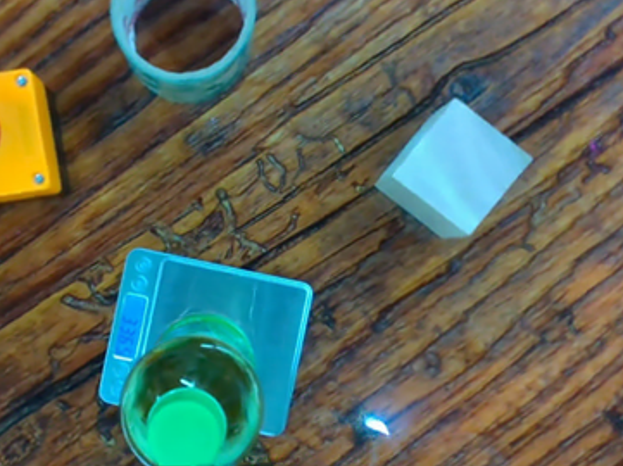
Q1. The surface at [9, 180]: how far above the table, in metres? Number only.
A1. 0.062

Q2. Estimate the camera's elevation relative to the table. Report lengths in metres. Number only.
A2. 0.526

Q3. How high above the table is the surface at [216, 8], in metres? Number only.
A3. 0.000

